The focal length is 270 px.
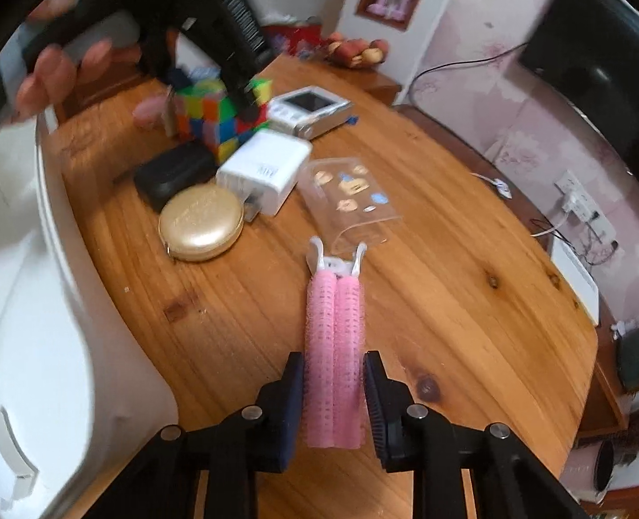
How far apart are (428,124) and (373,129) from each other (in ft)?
3.08

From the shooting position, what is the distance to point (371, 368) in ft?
0.33

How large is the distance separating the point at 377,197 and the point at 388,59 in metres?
1.12

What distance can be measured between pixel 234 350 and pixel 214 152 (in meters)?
0.14

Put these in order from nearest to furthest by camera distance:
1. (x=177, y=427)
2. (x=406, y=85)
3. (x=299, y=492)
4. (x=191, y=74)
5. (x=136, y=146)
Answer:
(x=177, y=427)
(x=299, y=492)
(x=136, y=146)
(x=191, y=74)
(x=406, y=85)

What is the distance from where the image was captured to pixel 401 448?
0.06 metres

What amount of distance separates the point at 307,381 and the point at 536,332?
0.653 ft

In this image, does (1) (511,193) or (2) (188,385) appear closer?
(2) (188,385)

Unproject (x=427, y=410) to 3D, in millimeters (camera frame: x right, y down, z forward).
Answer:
(33, 46, 70)

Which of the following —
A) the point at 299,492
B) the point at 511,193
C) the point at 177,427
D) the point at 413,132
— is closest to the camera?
the point at 177,427

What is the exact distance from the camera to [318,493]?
95mm

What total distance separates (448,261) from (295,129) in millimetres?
158

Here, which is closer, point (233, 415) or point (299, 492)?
point (233, 415)

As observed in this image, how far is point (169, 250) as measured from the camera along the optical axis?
5.47 inches

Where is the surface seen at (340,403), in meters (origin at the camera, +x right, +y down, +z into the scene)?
(0.009, 0.060, 0.104)

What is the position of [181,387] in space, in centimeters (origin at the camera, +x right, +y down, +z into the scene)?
(-6.9, 6.0, 11.1)

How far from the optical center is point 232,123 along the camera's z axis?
0.552ft

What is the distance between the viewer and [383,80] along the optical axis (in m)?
0.90

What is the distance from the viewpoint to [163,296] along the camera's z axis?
0.13 meters

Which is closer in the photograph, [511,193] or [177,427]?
[177,427]

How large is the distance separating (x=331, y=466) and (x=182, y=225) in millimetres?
149

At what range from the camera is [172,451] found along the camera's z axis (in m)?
0.05

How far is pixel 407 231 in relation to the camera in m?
0.20
